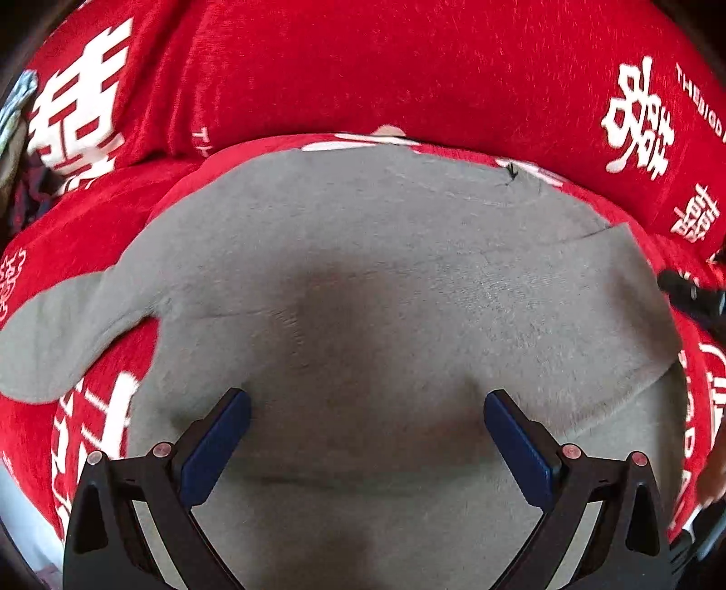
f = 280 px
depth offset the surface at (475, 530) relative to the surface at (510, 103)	-11.6 cm
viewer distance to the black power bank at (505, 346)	Not found
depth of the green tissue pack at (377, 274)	Not in this picture
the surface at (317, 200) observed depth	19.0 cm
